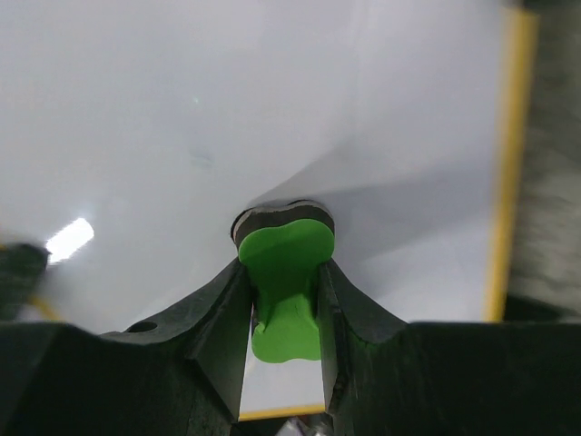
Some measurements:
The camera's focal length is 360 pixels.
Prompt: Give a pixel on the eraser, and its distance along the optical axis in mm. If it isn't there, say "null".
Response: (285, 313), 86 mm

